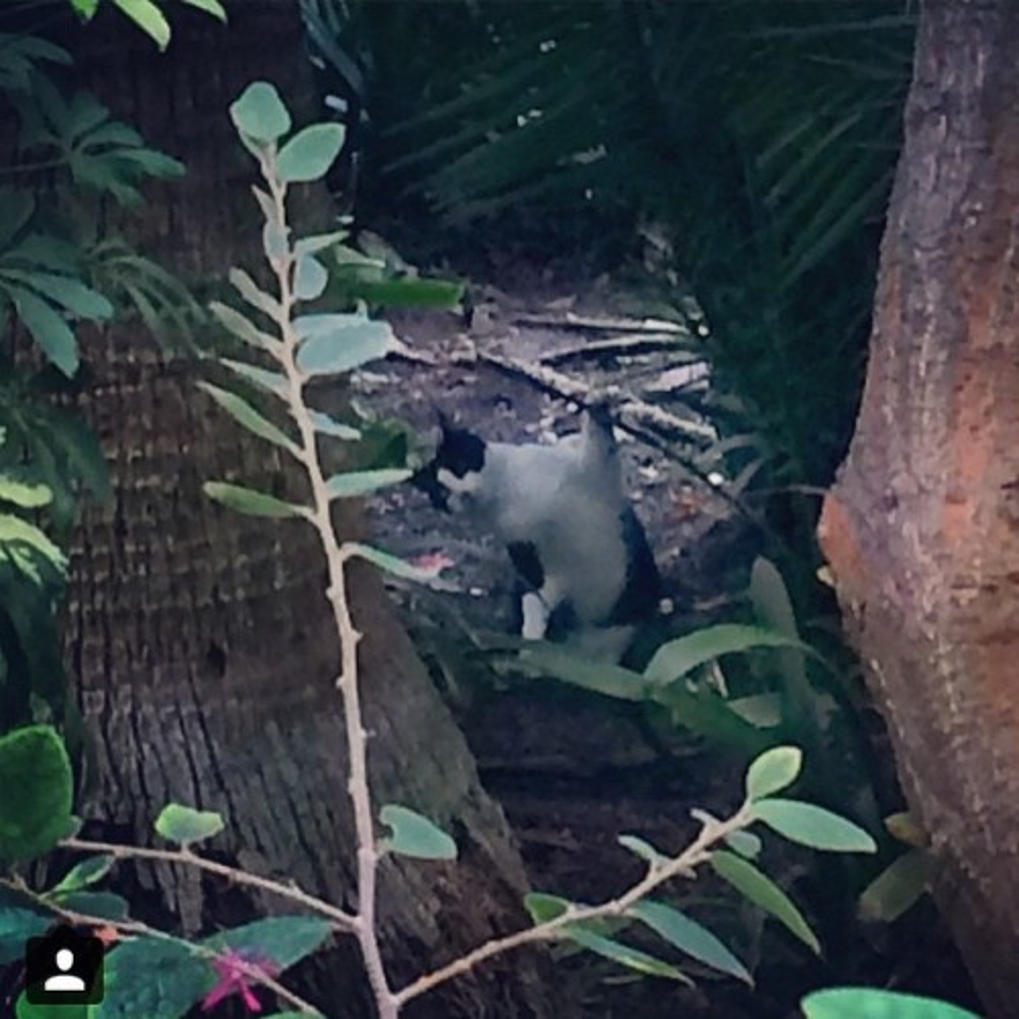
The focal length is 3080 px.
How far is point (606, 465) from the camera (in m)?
4.088
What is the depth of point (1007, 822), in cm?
264.5
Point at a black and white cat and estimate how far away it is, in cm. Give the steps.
Pixel: (557, 530)
Endpoints: (441, 416), (636, 626)
Size in pixels = √((636 - 441)² + (626 - 416)²) = 287 px
Real size ≈ 37.8 cm
Depth = focal length × real size / size in pixels = 3080 × 37.8 / 287 = 405.7 cm
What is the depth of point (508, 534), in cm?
413.6
